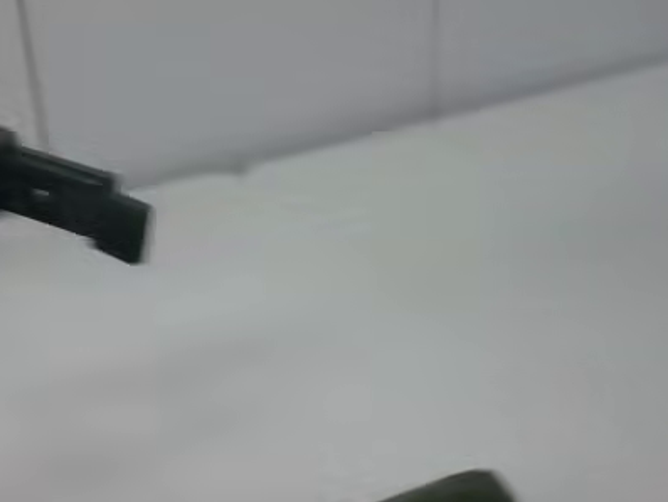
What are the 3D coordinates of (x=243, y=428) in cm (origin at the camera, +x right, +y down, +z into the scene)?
(-4.6, 9.0, 51.9)

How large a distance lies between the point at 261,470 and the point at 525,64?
2.176 feet

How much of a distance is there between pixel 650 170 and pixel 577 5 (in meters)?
0.29

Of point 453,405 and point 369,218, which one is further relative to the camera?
point 369,218

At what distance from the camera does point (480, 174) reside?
0.82 metres

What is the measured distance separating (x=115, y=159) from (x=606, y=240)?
406mm

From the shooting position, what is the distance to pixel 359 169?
83.8 centimetres

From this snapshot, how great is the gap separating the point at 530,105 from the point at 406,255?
33.2 cm

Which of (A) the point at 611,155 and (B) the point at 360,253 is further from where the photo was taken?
(A) the point at 611,155

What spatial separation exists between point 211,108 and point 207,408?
40.7cm

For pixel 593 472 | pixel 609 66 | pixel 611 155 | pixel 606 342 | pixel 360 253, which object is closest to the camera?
pixel 593 472

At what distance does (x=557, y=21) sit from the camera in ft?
3.39

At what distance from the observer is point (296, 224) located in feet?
2.44

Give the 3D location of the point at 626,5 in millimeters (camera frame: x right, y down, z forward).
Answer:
(300, -252, 1067)

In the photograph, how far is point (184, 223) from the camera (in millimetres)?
753

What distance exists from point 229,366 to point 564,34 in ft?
2.04

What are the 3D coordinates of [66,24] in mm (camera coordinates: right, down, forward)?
(-211, -179, 792)

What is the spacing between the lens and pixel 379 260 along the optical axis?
688mm

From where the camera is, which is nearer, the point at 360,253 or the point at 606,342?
the point at 606,342

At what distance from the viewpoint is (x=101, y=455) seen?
0.50 metres

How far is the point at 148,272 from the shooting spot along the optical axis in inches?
26.91

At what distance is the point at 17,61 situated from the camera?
784 mm

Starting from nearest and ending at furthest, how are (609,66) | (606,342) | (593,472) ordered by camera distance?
(593,472) < (606,342) < (609,66)
